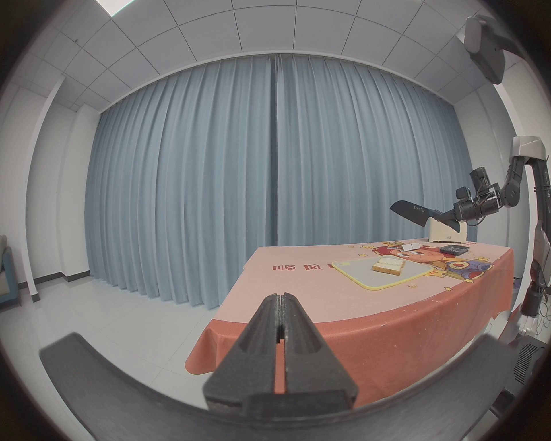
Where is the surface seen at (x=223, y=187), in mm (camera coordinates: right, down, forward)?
(-435, -261, 1229)

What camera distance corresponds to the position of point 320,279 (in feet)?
1.098

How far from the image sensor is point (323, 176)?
1.232 meters

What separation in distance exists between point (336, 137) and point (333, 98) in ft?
1.622

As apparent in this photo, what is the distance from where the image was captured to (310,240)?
4.066 feet

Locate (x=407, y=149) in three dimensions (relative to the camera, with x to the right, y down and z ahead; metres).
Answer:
(1.436, -0.746, 1.219)

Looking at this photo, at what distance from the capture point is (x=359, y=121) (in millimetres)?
1232

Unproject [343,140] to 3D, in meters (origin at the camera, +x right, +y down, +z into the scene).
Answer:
(0.629, -0.716, 1.222)

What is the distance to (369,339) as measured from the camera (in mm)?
149

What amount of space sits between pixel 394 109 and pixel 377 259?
194.0cm

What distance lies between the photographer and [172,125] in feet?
4.025

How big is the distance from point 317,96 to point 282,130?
0.576m

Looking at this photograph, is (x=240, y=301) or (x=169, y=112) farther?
(x=169, y=112)

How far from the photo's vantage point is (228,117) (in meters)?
1.207

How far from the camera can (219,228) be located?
1.232 metres

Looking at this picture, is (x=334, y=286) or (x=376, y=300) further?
(x=334, y=286)

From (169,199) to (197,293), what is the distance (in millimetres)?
926

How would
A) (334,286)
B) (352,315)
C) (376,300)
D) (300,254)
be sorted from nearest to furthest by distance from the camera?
(352,315)
(376,300)
(334,286)
(300,254)

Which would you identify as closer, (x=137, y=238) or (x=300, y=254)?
(x=300, y=254)

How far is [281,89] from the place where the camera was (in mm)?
1215

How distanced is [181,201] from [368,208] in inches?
66.08

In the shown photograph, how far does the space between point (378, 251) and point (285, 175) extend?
2.953ft

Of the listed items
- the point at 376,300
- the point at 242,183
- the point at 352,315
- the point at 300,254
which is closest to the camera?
the point at 352,315
